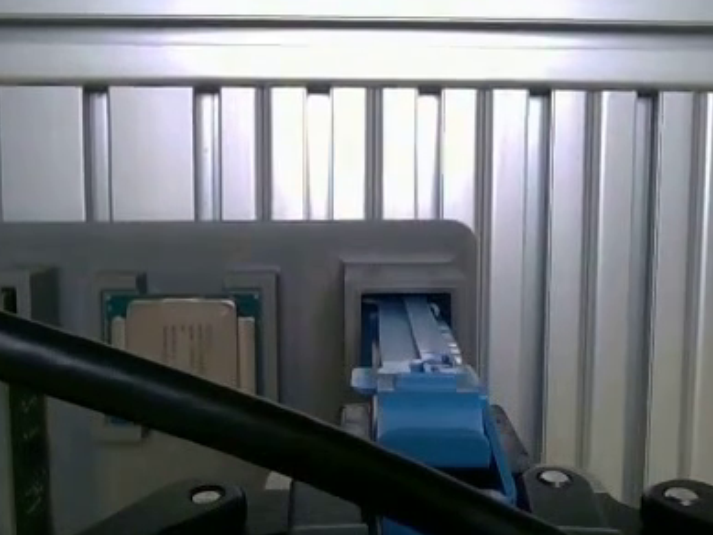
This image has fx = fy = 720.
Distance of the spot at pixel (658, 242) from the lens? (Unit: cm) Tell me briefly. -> Depth: 26.6 cm.
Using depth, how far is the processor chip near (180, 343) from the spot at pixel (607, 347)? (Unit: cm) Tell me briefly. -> Best guess: 15.5 cm.
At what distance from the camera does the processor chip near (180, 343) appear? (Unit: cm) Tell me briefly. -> About 24.3 cm.
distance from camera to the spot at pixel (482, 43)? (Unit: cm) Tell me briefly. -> I'd estimate 25.7 cm.
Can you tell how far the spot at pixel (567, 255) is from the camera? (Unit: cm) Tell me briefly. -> 26.6 cm, roughly.
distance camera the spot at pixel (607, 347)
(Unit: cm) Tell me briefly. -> Depth: 27.0 cm.
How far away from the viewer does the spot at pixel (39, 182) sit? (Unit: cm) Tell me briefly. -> Around 25.7 cm.
